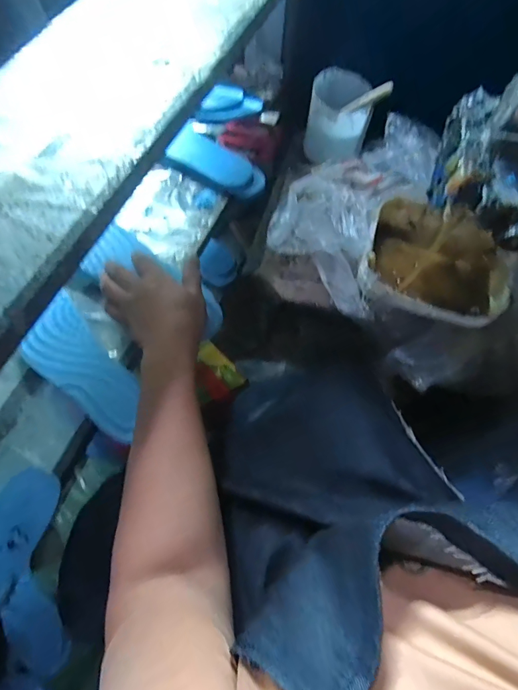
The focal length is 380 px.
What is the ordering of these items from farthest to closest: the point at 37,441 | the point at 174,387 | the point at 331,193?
1. the point at 331,193
2. the point at 37,441
3. the point at 174,387

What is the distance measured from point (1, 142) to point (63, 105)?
78mm

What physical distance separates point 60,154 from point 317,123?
0.359 m

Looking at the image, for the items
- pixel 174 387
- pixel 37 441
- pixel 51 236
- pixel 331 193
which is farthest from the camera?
pixel 331 193

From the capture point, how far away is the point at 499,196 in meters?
0.311

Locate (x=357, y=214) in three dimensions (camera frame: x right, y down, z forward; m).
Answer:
(0.123, -0.163, 0.479)

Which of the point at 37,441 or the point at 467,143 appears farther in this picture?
the point at 37,441

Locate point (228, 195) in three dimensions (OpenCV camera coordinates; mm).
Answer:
(-47, -228, 585)

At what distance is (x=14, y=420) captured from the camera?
0.443 metres

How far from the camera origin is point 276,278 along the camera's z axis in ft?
1.688

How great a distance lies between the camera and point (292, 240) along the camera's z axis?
1.678ft

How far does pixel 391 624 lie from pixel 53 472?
35.9cm

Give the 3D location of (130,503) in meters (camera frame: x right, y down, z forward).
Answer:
(-0.112, 0.139, 0.335)

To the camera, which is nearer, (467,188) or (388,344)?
(467,188)

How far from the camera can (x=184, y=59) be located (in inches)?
18.04

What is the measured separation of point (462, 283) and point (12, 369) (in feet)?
1.921

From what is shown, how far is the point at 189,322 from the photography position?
0.409 m

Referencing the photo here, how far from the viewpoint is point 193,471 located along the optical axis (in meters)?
0.356

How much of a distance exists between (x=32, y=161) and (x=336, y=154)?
409 millimetres

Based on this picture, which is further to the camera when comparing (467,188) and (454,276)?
(454,276)

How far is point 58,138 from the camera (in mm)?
370

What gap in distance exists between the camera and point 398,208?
50.6 centimetres

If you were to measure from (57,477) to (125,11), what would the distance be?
0.548 metres
